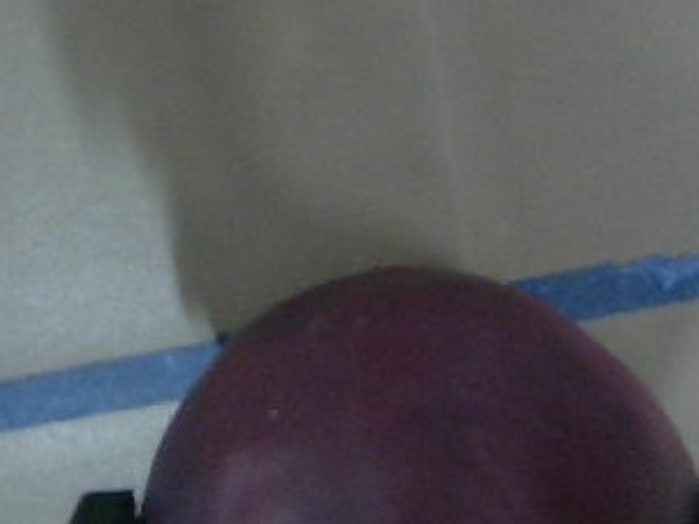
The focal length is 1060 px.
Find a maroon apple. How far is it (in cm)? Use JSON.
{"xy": [415, 488], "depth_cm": 11.6}
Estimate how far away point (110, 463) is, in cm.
18.0
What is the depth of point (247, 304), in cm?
16.9
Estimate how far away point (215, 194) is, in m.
0.162
